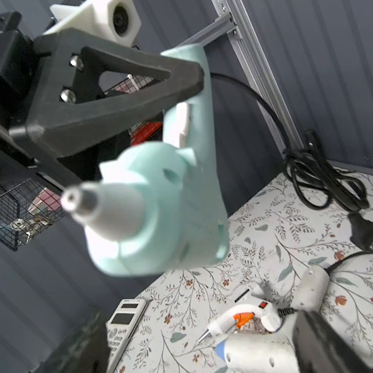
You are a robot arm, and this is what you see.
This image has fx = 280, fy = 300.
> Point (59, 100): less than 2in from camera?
no
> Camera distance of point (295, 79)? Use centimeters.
Point (295, 79) sits 63.9cm from the camera.
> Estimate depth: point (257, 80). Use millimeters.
Along the camera's viewing axis, point (257, 80) is 693mm out.
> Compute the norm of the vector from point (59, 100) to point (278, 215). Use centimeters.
A straight line from point (59, 100) to point (278, 215) would be 53.9cm long.
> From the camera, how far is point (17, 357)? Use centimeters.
From the lens, point (17, 357) is about 64.6cm away.
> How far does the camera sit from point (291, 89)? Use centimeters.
Point (291, 89) is at a depth of 67.1cm.
